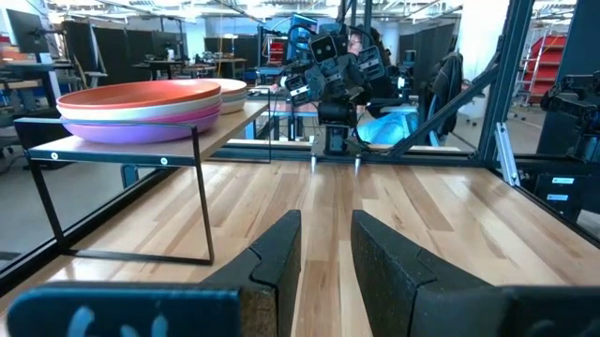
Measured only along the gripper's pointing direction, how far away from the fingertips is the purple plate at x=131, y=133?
Roughly 22.8 centimetres.
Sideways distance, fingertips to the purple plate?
That's 19.8 centimetres to the left.
